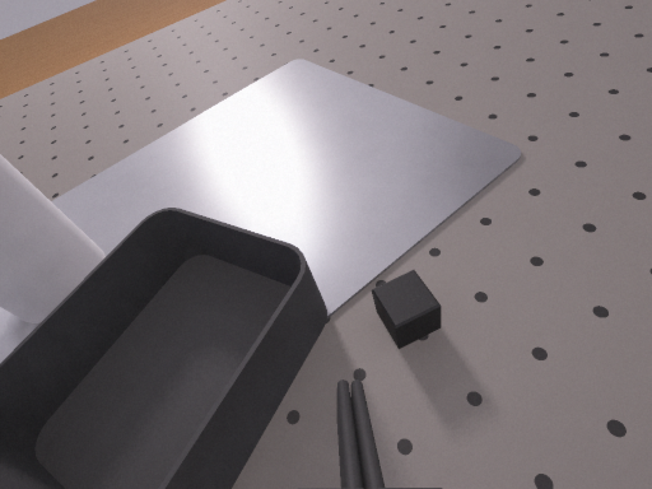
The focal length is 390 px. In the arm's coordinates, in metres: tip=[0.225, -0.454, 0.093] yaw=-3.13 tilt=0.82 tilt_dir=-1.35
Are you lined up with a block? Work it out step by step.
Block: at (406, 308)
Spot straight below the gripper: (364, 430)
Error right in the image ~ 0.028 m
Error up in the image ~ 0.048 m
Image right, in the arm's axes = (cos(yaw), sin(yaw)) = (cos(-3.13), sin(-3.13)) = (-1.000, -0.012)
Image up, in the arm's axes = (-sin(yaw), cos(yaw)) = (0.012, -1.000)
Move = error right * image right + error up * image up = 0.028 * (-1.000, -0.012) + 0.048 * (0.012, -1.000) = (-0.027, -0.048) m
Goal = tip + move = (0.225, -0.454) + (-0.027, -0.048) = (0.198, -0.502) m
Distance to move = sqrt((-0.027)**2 + (-0.048)**2) = 0.055 m
Lined up (within 0.02 m)? 0.055 >= 0.02, so no
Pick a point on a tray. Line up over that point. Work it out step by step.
Tray: at (159, 361)
Spot straight below the gripper: (364, 430)
Error right in the image ~ -0.117 m
Error up in the image ~ 0.043 m
Image right, in the arm's axes = (cos(yaw), sin(yaw)) = (cos(-3.13), sin(-3.13)) = (-1.000, -0.012)
Image up, in the arm's axes = (-sin(yaw), cos(yaw)) = (0.012, -1.000)
Move = error right * image right + error up * image up = -0.117 * (-1.000, -0.012) + 0.043 * (0.012, -1.000) = (0.118, -0.042) m
Goal = tip + move = (0.225, -0.454) + (0.118, -0.042) = (0.343, -0.496) m
Distance to move = sqrt(0.118**2 + (-0.042)**2) = 0.125 m
Already lined up (within 0.02 m)? 0.125 >= 0.02, so no
